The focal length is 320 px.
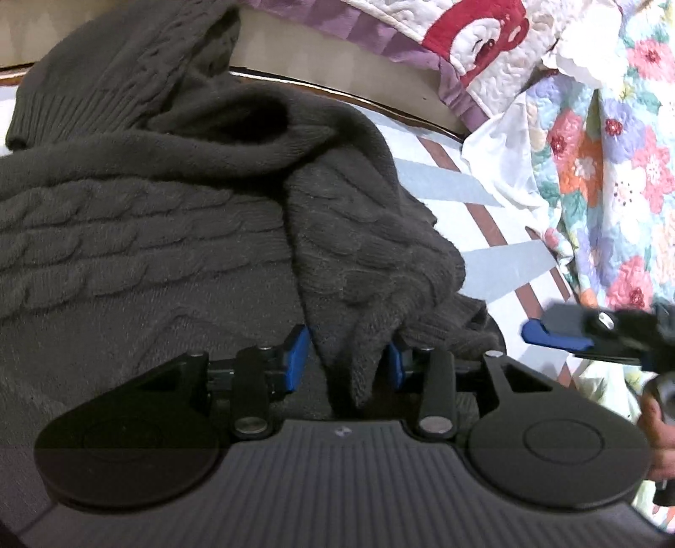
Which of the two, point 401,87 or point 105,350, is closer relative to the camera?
point 105,350

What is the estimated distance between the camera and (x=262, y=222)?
17.3cm

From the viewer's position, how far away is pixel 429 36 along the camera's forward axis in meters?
0.311

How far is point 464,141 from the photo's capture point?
1.798 ft

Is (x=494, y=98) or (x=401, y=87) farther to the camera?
(x=494, y=98)

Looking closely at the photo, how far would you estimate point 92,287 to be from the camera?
0.104 metres

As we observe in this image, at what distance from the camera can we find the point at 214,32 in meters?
0.194

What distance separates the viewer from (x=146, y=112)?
160mm

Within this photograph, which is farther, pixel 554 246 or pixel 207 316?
pixel 554 246

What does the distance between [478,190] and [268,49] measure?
1.202 ft

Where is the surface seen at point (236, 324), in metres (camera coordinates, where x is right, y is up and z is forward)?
(-0.047, -0.029, 0.133)

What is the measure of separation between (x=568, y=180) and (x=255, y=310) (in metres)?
0.705

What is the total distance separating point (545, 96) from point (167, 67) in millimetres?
598

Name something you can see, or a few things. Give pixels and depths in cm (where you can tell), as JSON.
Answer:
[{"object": "dark grey cable-knit sweater", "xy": [168, 219]}, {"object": "white quilt", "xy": [476, 38], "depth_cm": 31.1}, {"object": "bedsheet", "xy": [438, 181], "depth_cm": 38.8}, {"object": "floral quilt", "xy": [611, 168]}]

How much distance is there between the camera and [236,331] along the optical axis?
130 millimetres

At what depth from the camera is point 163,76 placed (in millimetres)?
163

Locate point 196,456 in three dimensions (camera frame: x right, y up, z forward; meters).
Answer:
(-0.028, -0.037, 0.047)

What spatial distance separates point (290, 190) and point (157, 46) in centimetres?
15.6
